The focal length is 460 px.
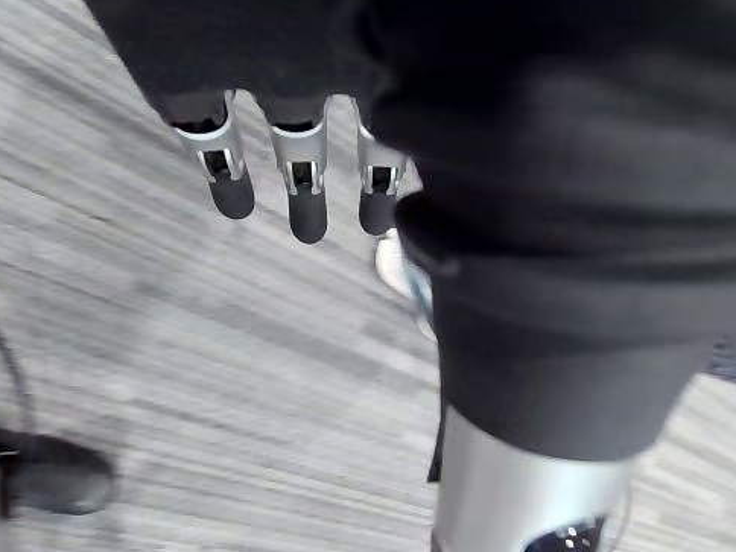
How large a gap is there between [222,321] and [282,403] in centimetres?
13.9

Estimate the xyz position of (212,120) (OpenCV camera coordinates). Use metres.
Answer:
(-0.042, -0.042, 0.127)

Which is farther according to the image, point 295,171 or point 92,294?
point 92,294

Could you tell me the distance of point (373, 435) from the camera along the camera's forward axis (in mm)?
689

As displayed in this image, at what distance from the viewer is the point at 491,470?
90mm

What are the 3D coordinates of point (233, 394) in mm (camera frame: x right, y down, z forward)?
(-174, 155, 594)

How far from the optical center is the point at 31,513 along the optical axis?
490 mm

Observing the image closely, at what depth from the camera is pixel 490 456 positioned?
0.089m

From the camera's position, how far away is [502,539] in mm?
93

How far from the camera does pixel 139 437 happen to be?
54.6cm

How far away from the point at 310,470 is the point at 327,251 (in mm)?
309

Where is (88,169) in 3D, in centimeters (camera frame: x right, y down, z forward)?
(-31.1, -11.8, 51.8)

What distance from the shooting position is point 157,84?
9.7cm

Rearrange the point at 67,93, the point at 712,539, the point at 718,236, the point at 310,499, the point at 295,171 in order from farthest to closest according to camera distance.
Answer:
1. the point at 712,539
2. the point at 310,499
3. the point at 67,93
4. the point at 295,171
5. the point at 718,236

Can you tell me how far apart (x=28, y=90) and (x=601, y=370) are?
612 millimetres

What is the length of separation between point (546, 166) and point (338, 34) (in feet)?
0.128

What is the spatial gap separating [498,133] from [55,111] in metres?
0.588

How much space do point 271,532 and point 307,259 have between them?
0.375 metres

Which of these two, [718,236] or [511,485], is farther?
[511,485]

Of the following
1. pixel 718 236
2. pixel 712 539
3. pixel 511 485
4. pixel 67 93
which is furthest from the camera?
pixel 712 539

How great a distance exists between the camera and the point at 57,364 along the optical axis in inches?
19.91

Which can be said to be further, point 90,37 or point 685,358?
point 90,37

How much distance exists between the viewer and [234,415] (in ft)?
1.954
